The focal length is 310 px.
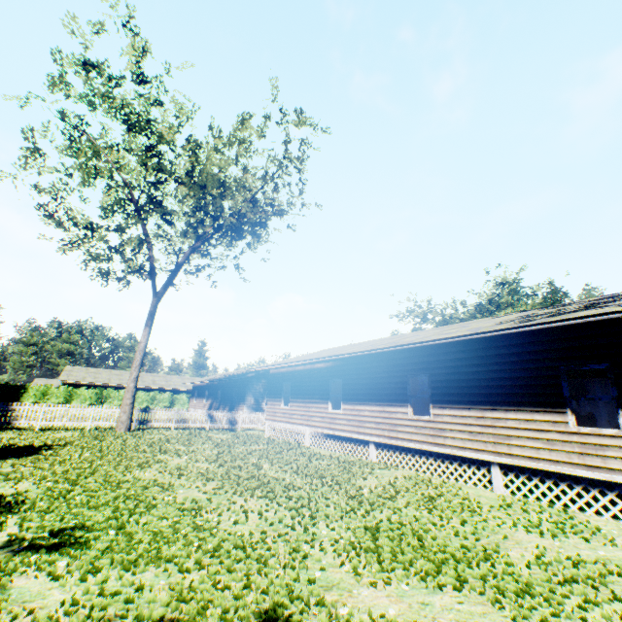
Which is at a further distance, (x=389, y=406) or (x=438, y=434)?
(x=389, y=406)

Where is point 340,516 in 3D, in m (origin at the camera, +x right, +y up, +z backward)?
(0.60, -4.14, -6.26)

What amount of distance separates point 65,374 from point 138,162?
36.9m

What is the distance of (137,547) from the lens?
450cm

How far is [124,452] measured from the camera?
11961mm

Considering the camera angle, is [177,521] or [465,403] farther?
[465,403]

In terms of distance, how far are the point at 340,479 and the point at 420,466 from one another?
4.51m

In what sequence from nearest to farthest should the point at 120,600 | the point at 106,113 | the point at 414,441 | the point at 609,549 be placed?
the point at 120,600 < the point at 609,549 < the point at 414,441 < the point at 106,113

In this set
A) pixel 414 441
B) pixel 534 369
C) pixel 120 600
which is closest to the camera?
pixel 120 600

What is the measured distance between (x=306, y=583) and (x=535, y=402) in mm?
7777

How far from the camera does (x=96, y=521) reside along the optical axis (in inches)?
214

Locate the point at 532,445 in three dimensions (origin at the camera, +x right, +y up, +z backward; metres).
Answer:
(5.97, -3.63, -8.40)

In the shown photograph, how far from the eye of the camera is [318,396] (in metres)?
16.8

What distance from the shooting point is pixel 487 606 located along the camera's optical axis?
3652 mm

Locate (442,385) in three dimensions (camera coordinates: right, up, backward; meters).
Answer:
(4.62, -2.61, -10.91)

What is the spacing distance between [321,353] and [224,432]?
870 centimetres

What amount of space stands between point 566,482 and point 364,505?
518 centimetres

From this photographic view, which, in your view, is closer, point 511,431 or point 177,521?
point 177,521

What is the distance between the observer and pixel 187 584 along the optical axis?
3805 millimetres

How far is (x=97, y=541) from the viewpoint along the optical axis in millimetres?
4668

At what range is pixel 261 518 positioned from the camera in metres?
6.07

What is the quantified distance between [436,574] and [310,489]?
14.4ft

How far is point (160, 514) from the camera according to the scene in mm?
5871
